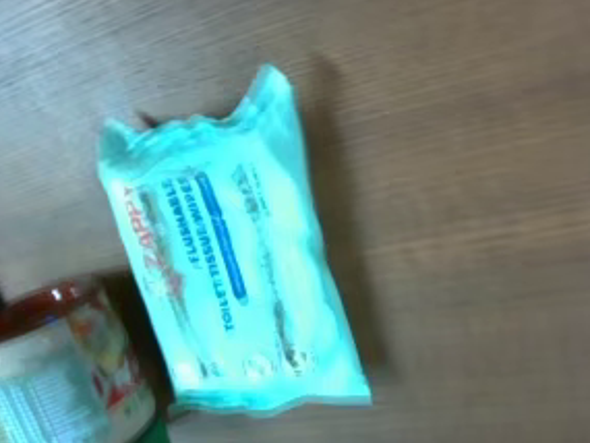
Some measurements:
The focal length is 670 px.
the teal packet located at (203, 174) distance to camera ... 23 cm
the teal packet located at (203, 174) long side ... 12 cm
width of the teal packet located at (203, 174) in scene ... 7 cm
